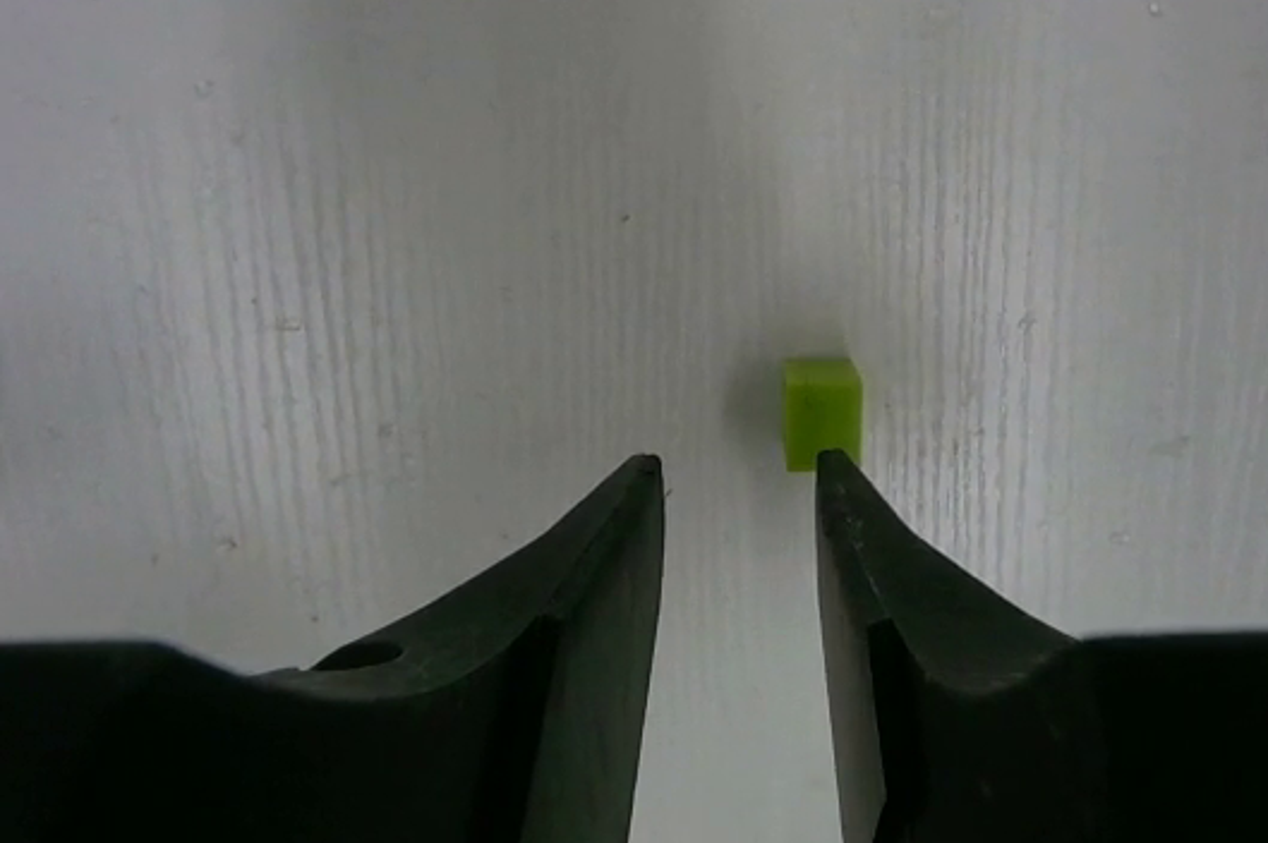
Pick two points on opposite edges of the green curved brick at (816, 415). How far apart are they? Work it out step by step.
Physical size ≈ 1.4 cm
Edge pixels: (785, 415), (861, 415)
Apparent size = 861 - 785 = 76 px
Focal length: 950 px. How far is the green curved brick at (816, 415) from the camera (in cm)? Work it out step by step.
Depth = focal length × physical size / apparent size = 950 × 1.4 / 76 = 17.5 cm
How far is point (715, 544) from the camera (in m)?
0.184
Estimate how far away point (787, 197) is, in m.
0.168
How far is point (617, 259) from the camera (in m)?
0.170
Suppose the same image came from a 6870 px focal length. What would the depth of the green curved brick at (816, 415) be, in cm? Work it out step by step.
Depth = focal length × physical size / apparent size = 6870 × 1.4 / 76 = 126.6 cm
